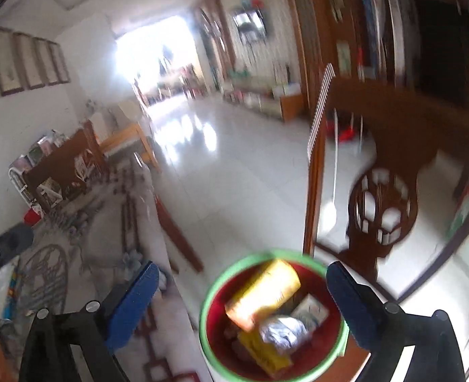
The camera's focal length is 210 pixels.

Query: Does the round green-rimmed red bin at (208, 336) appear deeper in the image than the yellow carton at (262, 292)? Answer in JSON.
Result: {"answer": false}
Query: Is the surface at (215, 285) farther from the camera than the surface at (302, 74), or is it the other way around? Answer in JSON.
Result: {"answer": "surface at (302, 74)"}
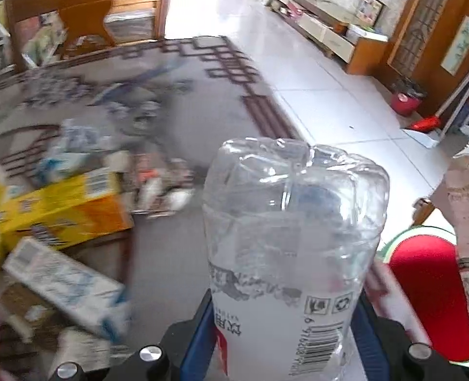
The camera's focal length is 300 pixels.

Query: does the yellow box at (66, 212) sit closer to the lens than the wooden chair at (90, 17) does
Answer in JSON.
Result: {"answer": true}
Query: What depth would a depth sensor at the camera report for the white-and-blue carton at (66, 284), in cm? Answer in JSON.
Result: {"answer_cm": 19.3}
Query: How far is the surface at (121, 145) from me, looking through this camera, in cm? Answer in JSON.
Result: {"answer_cm": 37.1}
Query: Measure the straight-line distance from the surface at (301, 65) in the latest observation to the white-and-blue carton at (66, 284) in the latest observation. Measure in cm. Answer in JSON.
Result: {"answer_cm": 248.1}
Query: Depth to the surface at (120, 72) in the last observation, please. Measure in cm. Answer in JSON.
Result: {"answer_cm": 50.4}
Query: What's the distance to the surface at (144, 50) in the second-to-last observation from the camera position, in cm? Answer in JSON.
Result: {"answer_cm": 398.9}
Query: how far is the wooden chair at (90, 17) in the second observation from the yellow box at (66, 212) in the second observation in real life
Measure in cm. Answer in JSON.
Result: {"answer_cm": 55.6}
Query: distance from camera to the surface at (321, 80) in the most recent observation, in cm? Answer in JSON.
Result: {"answer_cm": 216.3}
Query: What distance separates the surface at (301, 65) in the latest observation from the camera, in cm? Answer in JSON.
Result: {"answer_cm": 230.7}
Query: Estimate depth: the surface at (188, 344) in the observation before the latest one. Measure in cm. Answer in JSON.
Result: {"answer_cm": 21.9}
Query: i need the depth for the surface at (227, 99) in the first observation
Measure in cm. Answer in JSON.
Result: {"answer_cm": 371.0}
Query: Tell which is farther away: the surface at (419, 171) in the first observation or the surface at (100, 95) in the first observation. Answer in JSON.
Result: {"answer": "surface at (100, 95) in the first observation"}
